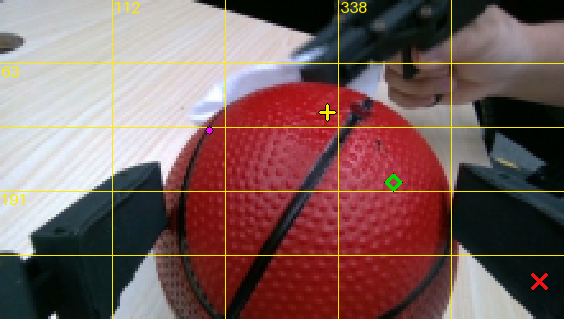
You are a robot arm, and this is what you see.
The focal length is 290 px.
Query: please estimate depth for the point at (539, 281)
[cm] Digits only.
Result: 6.1
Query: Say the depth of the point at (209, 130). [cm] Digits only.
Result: 9.2
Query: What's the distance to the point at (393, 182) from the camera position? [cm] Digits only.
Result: 7.9
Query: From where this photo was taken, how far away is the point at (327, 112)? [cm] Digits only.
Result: 8.5
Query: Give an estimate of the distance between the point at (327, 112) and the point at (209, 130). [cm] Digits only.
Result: 3.7
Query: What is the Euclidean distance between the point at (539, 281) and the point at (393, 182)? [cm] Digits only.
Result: 3.6
